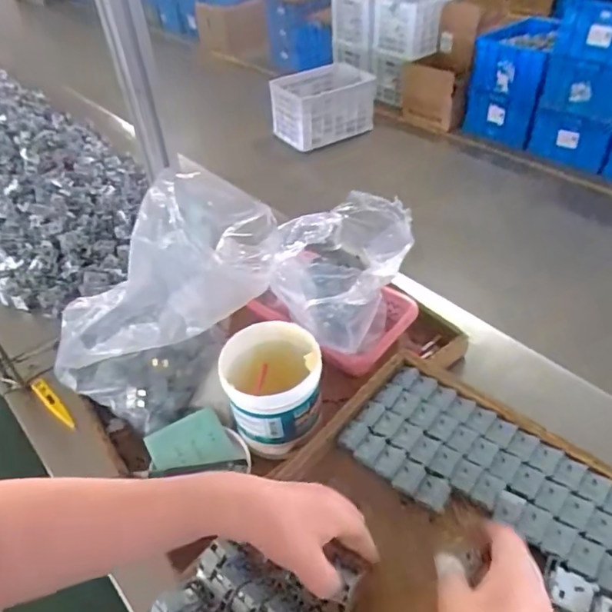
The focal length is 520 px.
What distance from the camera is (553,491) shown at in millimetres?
492

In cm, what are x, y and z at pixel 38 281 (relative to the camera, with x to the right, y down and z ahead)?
(-51.3, -4.6, 99.5)

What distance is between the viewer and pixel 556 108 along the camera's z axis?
254.0 centimetres

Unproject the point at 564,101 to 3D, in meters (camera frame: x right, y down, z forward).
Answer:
(1.238, -0.980, 2.482)

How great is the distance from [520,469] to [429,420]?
0.101 meters

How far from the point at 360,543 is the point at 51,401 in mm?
534

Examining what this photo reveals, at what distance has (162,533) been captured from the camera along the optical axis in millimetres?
400

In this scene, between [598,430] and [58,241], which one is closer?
[598,430]

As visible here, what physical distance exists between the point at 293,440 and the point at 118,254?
23.43 inches

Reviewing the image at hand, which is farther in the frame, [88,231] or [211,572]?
[88,231]

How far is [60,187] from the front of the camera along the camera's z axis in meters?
1.135

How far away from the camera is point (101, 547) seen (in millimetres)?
389

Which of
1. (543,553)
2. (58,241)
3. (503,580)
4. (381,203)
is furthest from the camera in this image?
(58,241)

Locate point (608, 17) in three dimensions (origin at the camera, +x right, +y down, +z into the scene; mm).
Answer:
(1210, -1155, 2075)

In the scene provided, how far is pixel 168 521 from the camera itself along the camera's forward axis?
399 millimetres

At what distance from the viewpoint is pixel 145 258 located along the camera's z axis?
1.932ft

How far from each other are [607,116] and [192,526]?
2736 millimetres

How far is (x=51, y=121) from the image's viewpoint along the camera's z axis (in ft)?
5.017

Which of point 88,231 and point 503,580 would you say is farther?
point 88,231

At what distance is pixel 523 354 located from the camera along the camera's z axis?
2.519ft

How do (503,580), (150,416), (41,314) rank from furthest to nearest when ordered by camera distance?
(41,314), (150,416), (503,580)

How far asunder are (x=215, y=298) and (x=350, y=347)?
8.05 inches

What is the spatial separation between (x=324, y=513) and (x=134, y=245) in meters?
0.350
